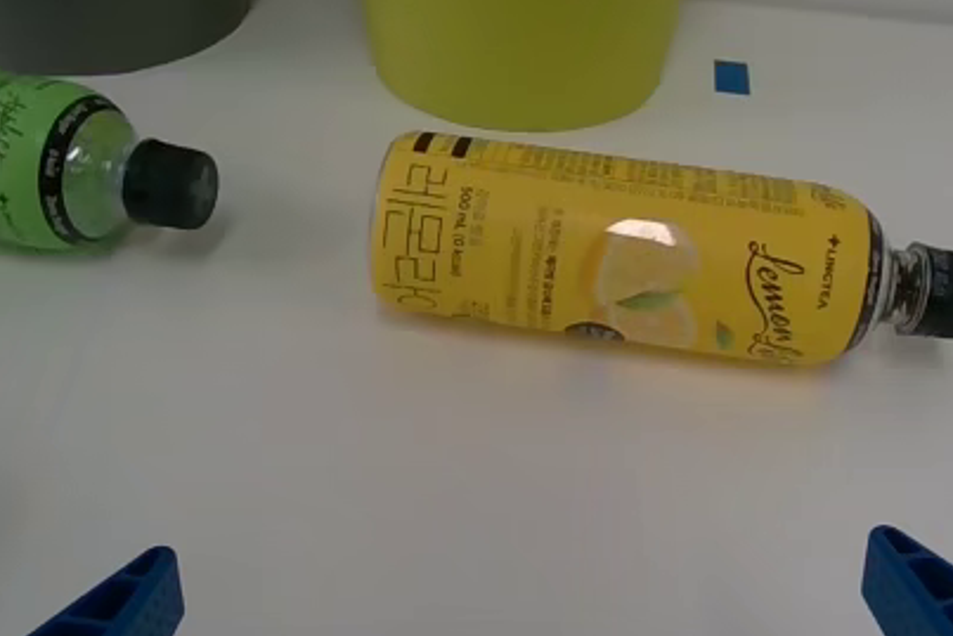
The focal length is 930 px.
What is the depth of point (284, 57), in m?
0.494
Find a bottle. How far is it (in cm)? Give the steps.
Position in the image: (457, 228)
Opposite edges: (667, 347), (692, 169)
Apparent size = sqrt((692 - 667)^2 + (347 - 169)^2) = 180 px
Actual size: about 6.0 cm
Distance from the camera = focal length * actual size / apparent size = 930 * 6.0 / 180 = 31.0 cm
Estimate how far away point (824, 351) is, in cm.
30.7
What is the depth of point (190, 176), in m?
0.334
